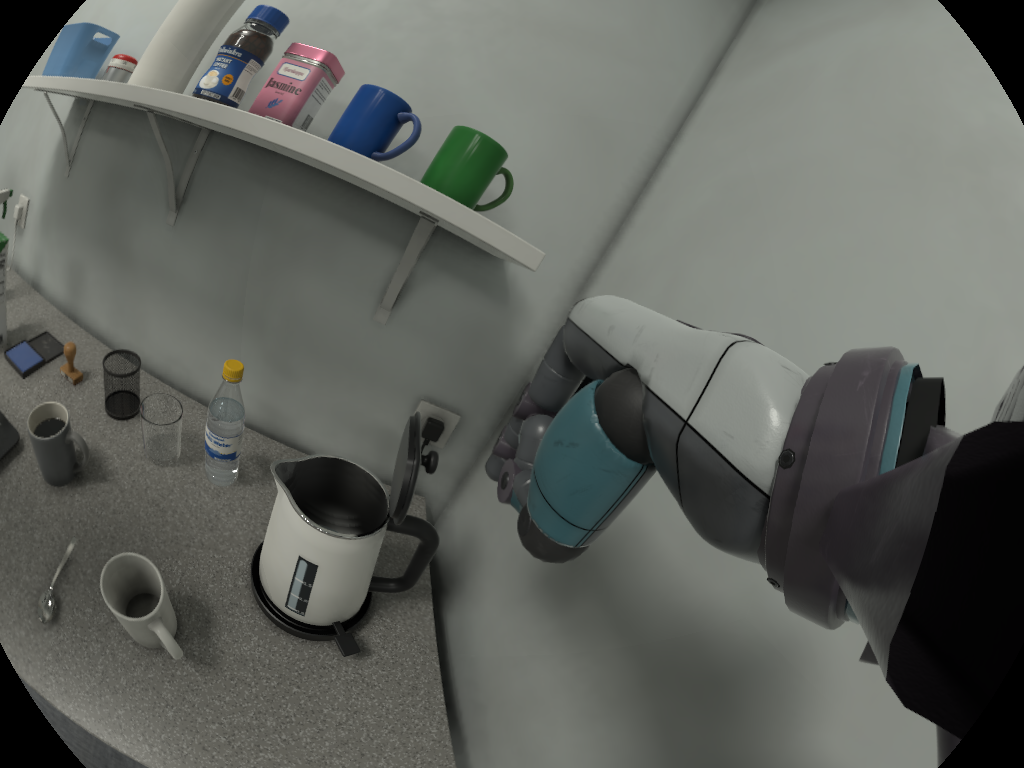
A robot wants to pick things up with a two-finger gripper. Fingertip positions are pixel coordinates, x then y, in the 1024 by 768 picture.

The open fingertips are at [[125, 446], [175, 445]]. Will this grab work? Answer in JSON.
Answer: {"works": false, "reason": "slips"}

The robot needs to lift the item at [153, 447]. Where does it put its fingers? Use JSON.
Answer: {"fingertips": [[137, 434], [186, 435]]}

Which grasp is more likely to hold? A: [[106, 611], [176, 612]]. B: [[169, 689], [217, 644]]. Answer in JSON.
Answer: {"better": "A", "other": "misses"}

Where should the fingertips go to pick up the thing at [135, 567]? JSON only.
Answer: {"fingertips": [[106, 610], [175, 609]]}

